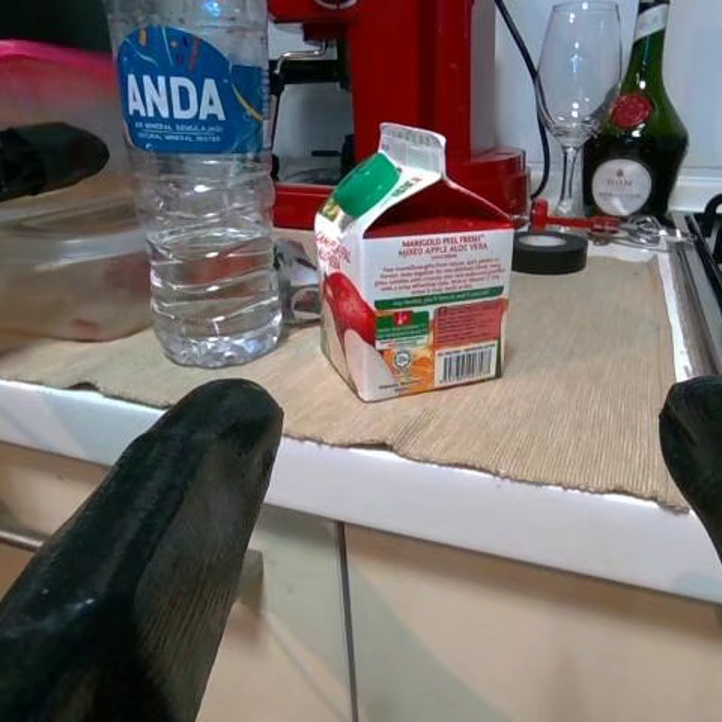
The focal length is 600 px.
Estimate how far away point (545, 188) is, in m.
0.638
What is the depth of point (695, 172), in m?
0.631
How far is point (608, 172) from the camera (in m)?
0.579
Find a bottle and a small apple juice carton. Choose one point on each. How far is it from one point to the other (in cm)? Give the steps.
Bottle: pixel (190, 56), depth ~ 23.2 cm
Small apple juice carton: pixel (414, 248), depth ~ 23.7 cm
Offset in the image plane ~ 11.4 cm
Depth offset = 23.7 - 23.2 = 0.5 cm
Distance = sqrt(offset in the image plane**2 + depth offset**2) = sqrt(11.4**2 + 0.5**2) = 11.4 cm
